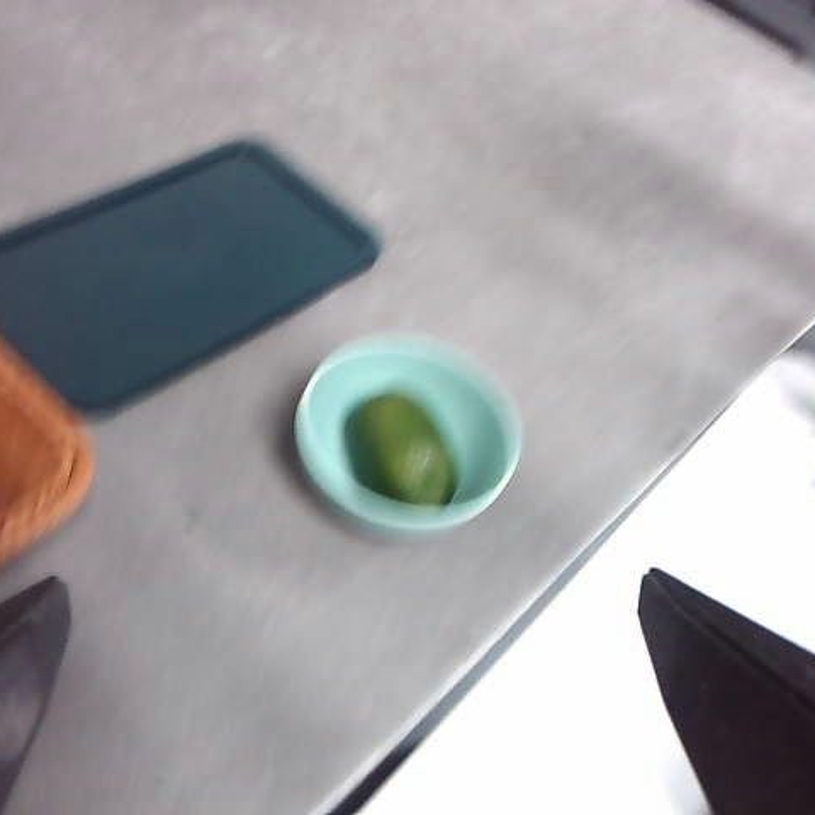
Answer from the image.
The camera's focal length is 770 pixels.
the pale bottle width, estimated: Not in the image
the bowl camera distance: 45.1 cm
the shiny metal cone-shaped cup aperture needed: Not found
